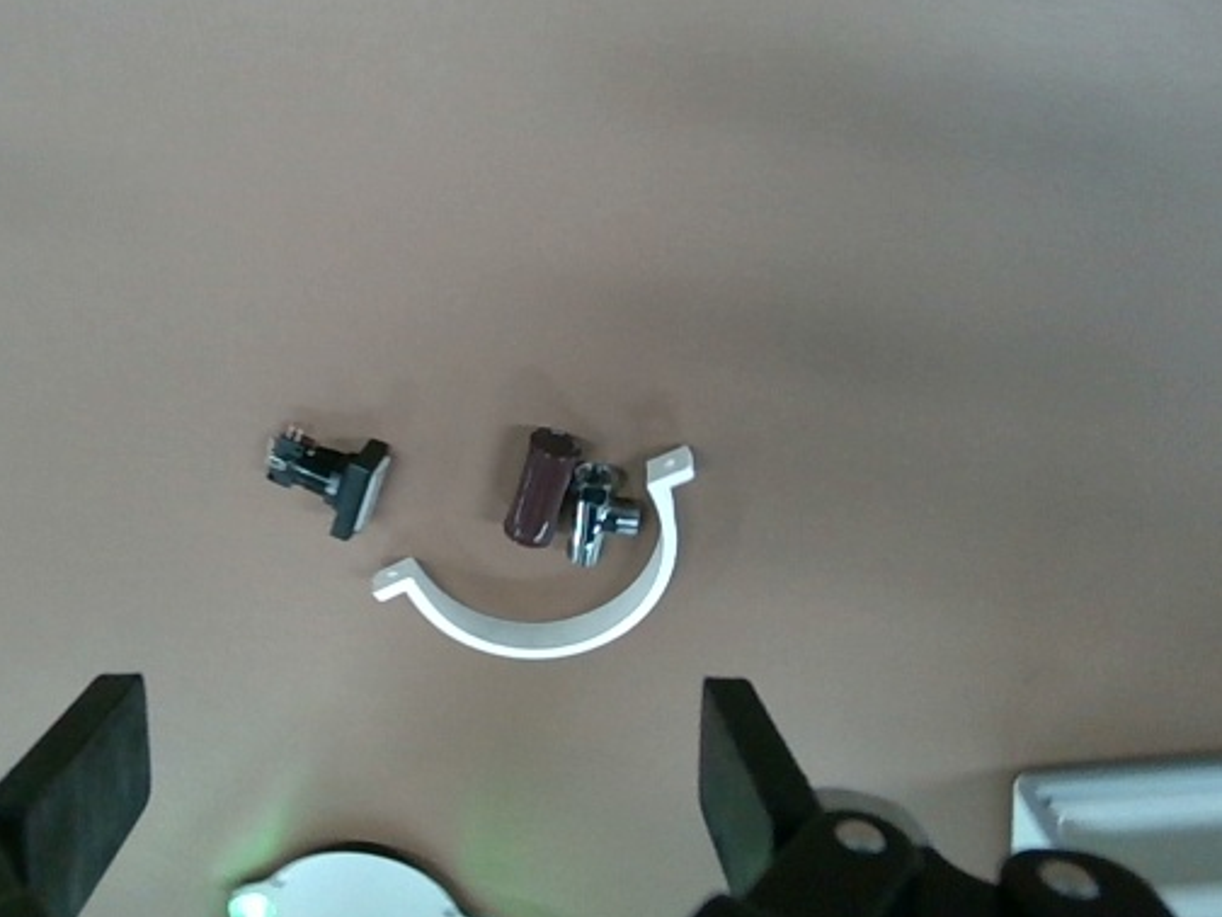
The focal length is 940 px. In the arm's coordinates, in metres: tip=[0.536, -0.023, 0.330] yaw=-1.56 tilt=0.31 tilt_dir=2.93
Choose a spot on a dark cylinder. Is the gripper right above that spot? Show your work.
Dark cylinder: pixel (554, 450)
Going straight down, the gripper lands at: (506, 241)
Gap right in the image ~ 0.025 m
Gap up in the image ~ -0.111 m
Image right, in the arm's axes = (cos(yaw), sin(yaw)) = (cos(-1.56), sin(-1.56)) = (0.011, -1.000)
Image up, in the arm's axes = (-sin(yaw), cos(yaw)) = (1.000, 0.011)
Move = gap right * image right + gap up * image up = 0.025 * (0.011, -1.000) + (-0.111) * (1.000, 0.011) = (-0.111, -0.026) m
Target = tip + move = (0.536, -0.023) + (-0.111, -0.026) = (0.425, -0.049) m
Length of the move = sqrt((-0.111)**2 + (-0.026)**2) = 0.114 m
Lined up (within 0.02 m)? 0.114 >= 0.02, so no
